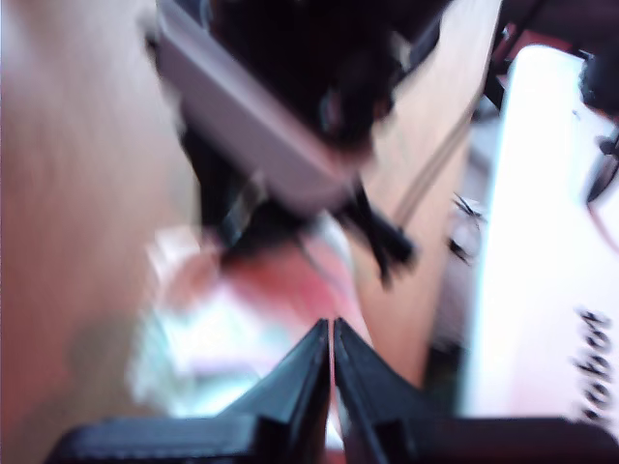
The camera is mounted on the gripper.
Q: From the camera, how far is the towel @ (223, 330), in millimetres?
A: Around 255mm
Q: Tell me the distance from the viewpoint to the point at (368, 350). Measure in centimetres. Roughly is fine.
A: Around 11cm
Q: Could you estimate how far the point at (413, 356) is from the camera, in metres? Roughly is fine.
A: Around 0.27m
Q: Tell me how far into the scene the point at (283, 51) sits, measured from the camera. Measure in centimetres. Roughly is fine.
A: Around 12cm
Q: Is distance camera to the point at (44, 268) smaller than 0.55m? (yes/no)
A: Yes
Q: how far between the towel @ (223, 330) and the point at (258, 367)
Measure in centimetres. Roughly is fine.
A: Around 3cm
